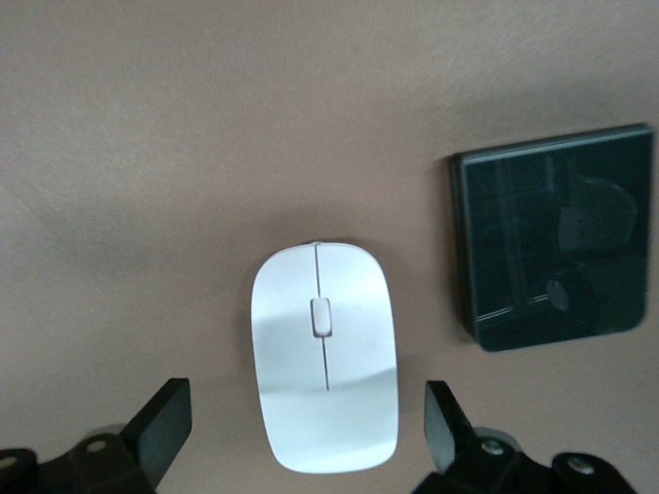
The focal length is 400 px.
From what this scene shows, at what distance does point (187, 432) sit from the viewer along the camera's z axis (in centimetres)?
14.9

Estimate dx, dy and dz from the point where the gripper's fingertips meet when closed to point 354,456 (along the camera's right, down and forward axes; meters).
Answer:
(0.020, 0.025, 0.005)

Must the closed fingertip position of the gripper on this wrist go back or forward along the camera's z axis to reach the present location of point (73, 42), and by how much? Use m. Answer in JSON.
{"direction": "back", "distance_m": 0.019}

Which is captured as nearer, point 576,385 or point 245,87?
point 245,87

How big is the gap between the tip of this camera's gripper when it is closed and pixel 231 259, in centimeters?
6.7

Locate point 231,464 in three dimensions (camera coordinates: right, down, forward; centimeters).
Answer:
(-5.0, 10.5, 19.5)

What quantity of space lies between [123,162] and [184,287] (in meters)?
0.056

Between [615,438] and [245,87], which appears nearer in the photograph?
[245,87]

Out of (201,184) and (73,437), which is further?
(73,437)

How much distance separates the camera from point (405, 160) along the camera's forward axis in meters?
0.158

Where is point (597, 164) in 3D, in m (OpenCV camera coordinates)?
(0.101, -0.033, 0.150)

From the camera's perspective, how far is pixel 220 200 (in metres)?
0.161

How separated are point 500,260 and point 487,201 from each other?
2.5cm

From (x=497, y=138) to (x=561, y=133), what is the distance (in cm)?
2.6

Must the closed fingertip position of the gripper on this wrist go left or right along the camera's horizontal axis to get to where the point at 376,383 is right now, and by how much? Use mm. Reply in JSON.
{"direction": "right", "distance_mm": 27}

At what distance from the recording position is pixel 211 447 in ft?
0.630

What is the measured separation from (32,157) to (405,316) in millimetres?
165

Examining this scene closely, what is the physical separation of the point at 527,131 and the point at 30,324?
0.739ft

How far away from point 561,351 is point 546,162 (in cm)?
8.9

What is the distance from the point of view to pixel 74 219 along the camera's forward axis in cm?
16.2

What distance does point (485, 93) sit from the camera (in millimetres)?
152

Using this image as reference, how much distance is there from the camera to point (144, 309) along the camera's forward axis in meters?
0.173

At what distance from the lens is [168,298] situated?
6.76 inches

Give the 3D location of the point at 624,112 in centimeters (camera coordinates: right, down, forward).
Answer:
(11.4, -5.4, 15.5)

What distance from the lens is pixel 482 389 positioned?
0.185 metres
